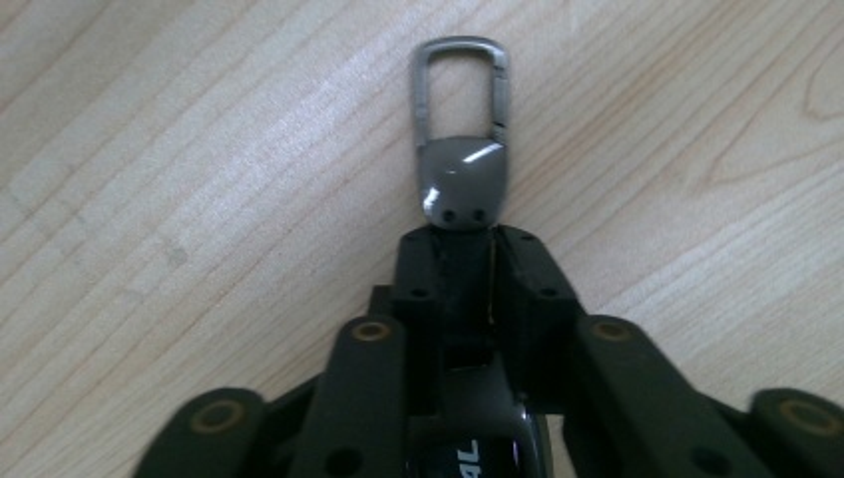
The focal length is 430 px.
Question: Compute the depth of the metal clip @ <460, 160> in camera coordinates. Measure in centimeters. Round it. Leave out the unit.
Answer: 8

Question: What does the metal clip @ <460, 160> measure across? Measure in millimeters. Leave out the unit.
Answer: 22

